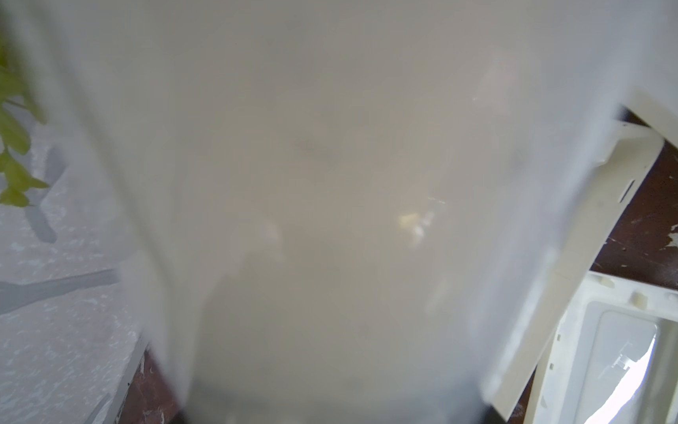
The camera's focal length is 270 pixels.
The range from the camera to the spot at pixel (59,183) is 0.26 m.
In camera coordinates, the spot at pixel (58,396) has a depth of 0.37 m.
Between the spot at pixel (378,416) and the spot at pixel (552,386), the distance is 0.23 m.
The scene depth at the spot at pixel (73,394) is 0.39 m.
